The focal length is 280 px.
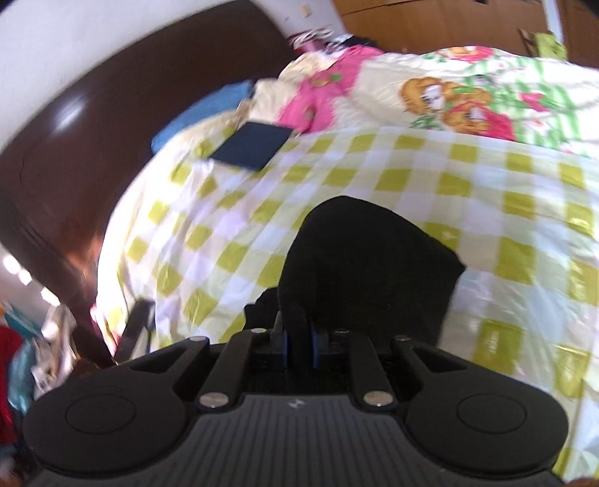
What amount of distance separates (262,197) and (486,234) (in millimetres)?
402

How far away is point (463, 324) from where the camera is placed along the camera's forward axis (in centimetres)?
24.2

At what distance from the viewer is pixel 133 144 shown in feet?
2.605

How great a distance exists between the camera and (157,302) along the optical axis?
46.5cm

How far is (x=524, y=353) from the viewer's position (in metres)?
0.190

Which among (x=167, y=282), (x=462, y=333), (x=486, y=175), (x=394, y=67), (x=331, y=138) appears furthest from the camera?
(x=394, y=67)

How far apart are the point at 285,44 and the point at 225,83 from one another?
1.549 ft

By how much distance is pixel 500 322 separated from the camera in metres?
0.222

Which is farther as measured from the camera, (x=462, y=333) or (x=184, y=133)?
(x=184, y=133)

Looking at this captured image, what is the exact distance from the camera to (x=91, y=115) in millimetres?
667

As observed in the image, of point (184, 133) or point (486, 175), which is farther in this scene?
point (184, 133)

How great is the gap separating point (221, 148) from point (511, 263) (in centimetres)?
71.0

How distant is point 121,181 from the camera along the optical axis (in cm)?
78.5

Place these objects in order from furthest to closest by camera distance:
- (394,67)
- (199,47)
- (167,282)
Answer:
(199,47) → (394,67) → (167,282)

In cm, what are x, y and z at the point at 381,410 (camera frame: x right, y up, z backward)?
(1.8, -3.5, -5.2)

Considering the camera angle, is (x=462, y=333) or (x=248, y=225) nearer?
(x=462, y=333)

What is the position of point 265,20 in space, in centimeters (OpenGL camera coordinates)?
(-16.0, 116.8, -108.1)

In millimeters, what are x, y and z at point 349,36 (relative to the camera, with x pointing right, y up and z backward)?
(313, 1265, -1306)

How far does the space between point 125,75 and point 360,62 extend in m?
0.853

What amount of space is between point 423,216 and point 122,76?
102.7 centimetres

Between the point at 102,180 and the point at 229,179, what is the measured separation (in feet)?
1.609

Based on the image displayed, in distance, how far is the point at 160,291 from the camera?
1.572 feet

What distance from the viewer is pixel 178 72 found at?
2.808 ft
